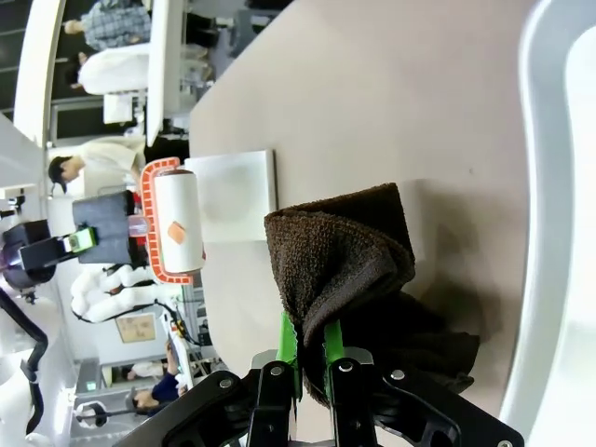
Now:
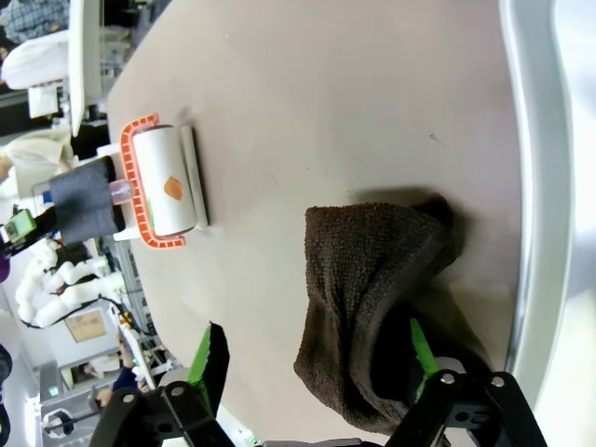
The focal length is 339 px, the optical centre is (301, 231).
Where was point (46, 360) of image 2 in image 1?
[88, 356]
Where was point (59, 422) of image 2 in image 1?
[92, 413]
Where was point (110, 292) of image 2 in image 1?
[166, 299]
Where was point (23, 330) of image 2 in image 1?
[71, 322]
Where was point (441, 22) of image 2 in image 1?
[482, 75]
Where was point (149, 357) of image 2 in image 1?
[193, 368]
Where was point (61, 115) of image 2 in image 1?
[135, 124]
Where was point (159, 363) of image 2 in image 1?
[203, 374]
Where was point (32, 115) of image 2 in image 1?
[105, 121]
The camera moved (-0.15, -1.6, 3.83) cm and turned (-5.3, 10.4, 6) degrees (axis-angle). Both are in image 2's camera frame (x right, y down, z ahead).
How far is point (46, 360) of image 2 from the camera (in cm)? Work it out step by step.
Same point in image 1: (88, 356)
Lens distortion: too large to triangulate
Depth by eye ≈ 385.7 cm
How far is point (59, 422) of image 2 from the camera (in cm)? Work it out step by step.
Same point in image 1: (92, 413)
Lens distortion: too large to triangulate
Depth by eye ≈ 150.7 cm
